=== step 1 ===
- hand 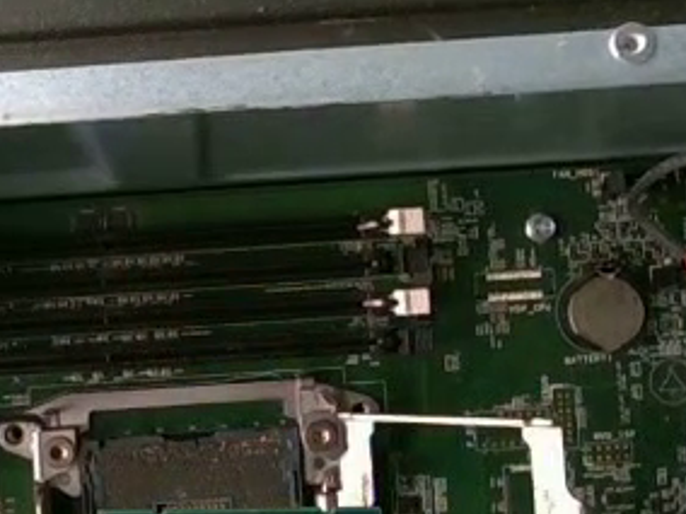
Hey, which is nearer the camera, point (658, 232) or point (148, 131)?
point (148, 131)
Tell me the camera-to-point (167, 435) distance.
roughly 25.3 centimetres
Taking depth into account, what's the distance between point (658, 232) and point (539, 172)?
roughly 3.5 centimetres
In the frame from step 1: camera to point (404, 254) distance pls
roughly 25.6 centimetres
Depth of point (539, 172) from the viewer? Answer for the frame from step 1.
roughly 27.4 centimetres
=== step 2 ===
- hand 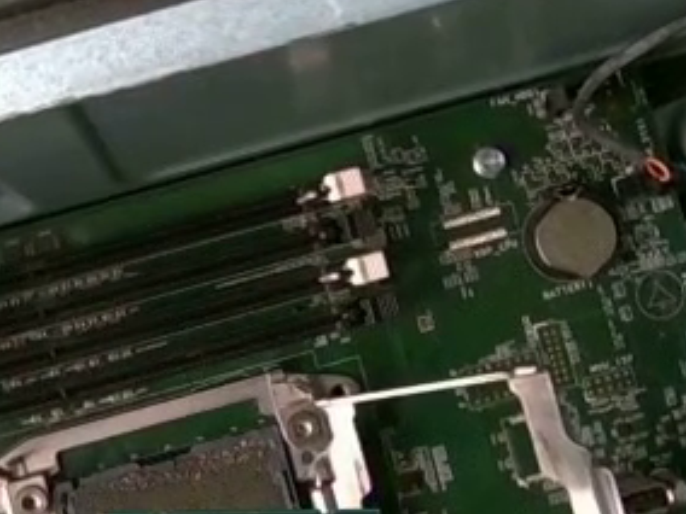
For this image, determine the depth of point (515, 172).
roughly 25.4 centimetres
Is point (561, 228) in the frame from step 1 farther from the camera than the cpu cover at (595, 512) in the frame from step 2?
yes
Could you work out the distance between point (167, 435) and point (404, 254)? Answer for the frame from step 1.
roughly 7.9 centimetres
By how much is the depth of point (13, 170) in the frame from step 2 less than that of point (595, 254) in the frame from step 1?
10.3 centimetres
